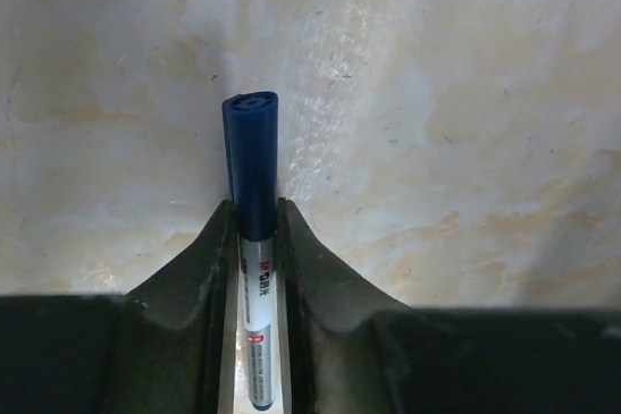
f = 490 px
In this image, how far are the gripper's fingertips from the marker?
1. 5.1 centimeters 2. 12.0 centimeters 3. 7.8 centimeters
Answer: 1.
